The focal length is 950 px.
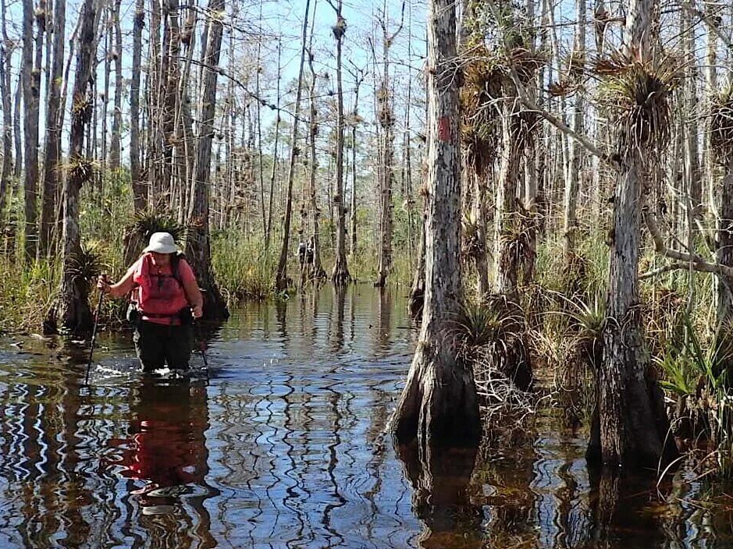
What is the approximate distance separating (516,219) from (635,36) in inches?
175

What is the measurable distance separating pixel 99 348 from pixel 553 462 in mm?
8347

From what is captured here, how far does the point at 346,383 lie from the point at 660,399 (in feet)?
16.4

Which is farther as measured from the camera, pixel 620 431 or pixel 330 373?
pixel 330 373

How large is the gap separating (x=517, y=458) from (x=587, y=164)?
44.7 feet

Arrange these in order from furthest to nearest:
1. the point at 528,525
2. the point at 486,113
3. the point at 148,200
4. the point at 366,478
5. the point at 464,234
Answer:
the point at 148,200
the point at 464,234
the point at 486,113
the point at 366,478
the point at 528,525

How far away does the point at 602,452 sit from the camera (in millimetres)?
7064

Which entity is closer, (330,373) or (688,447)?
(688,447)

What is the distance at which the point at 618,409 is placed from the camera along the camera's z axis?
22.9 ft

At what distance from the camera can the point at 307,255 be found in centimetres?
3184

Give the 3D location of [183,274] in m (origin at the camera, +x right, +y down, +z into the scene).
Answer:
(-2.06, 0.01, 11.17)

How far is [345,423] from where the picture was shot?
9.00 metres

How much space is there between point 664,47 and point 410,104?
27364 millimetres

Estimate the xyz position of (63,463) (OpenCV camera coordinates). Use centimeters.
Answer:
(-218, 139, 719)

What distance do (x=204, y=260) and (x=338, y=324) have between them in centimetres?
283

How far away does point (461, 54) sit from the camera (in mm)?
8148

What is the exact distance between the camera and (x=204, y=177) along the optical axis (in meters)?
18.1

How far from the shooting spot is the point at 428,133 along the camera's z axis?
10.1 meters

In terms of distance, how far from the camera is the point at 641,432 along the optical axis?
22.8ft

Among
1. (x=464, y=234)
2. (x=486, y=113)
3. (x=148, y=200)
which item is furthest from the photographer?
(x=148, y=200)

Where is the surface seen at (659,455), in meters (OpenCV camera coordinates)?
(2.21, 1.37, 6.93)

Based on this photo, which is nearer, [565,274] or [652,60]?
[652,60]

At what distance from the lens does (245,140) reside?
35.8 m
